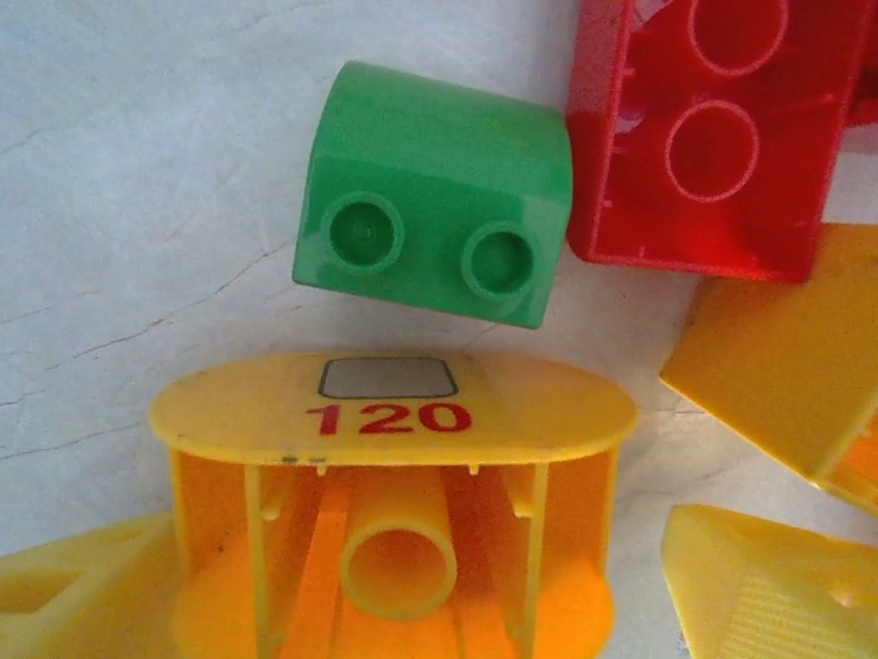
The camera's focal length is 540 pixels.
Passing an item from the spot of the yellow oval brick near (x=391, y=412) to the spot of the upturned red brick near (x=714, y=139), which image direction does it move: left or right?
Right
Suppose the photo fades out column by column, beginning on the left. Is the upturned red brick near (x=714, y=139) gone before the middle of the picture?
No
